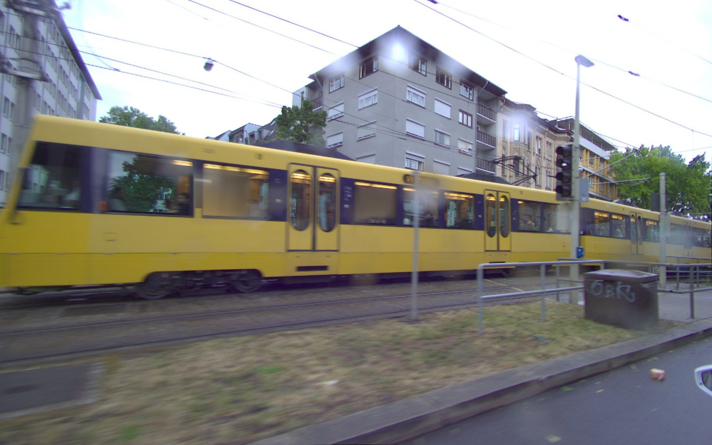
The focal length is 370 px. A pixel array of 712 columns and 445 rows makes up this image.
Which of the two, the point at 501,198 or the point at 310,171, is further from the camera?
the point at 501,198

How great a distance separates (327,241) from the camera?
373 inches

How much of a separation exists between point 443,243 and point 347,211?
3.67 metres

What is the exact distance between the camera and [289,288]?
30.0 feet

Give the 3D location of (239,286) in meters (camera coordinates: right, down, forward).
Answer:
(-2.93, 1.44, 8.99)

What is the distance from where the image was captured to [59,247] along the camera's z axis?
21.6 ft

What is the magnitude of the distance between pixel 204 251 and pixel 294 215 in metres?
2.20

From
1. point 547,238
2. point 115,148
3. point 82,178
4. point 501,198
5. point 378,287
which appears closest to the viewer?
point 115,148

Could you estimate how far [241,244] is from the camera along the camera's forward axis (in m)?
8.32

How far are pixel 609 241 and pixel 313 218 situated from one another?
15788 millimetres

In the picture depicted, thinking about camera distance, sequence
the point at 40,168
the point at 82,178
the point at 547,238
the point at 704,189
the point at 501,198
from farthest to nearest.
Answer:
1. the point at 704,189
2. the point at 547,238
3. the point at 501,198
4. the point at 82,178
5. the point at 40,168

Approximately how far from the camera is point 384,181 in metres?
10.6

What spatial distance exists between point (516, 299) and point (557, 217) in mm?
1994

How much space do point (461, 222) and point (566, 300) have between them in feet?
18.1

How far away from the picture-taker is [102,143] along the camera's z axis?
6.95 m

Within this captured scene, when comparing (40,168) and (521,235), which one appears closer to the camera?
(40,168)

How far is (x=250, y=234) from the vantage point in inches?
331

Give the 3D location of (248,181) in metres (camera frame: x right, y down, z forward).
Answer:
(-3.28, -1.26, 10.88)

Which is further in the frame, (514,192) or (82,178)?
(514,192)

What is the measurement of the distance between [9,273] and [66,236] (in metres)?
0.98

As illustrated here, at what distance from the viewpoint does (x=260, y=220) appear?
858 cm

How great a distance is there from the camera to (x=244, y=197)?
1086 centimetres

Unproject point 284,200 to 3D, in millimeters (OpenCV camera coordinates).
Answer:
(-1797, -576, 8895)
